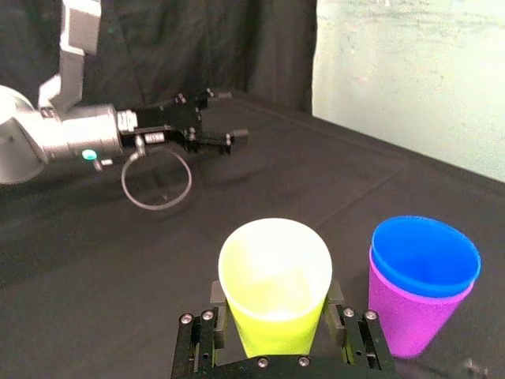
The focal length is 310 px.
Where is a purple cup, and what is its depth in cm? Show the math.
Location: (406, 315)
Edge pixels: (369, 247), (452, 314)
Apparent size = √((452 - 369)² + (314 - 247)²) = 107 px
Real size ≈ 6.4 cm
Distance from the camera = focal length × real size / apparent size = 310 × 6.4 / 107 = 18.5 cm
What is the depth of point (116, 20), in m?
0.657
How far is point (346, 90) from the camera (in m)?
0.877
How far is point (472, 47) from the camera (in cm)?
59.7
